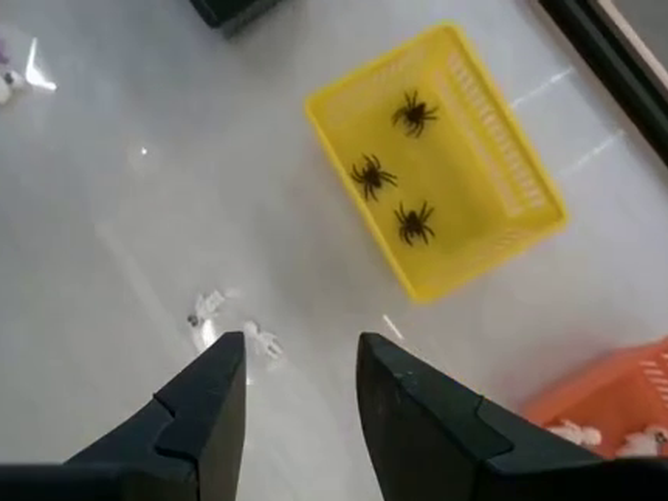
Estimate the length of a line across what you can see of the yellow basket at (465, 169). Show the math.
Real size: about 15.1 cm
Edge pixels: (377, 61), (494, 265)
Size in the image = sqrt((494 - 377)^2 + (265 - 61)^2) = 235 px
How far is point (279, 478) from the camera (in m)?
0.375
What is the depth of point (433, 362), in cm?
37.1
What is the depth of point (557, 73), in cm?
37.3
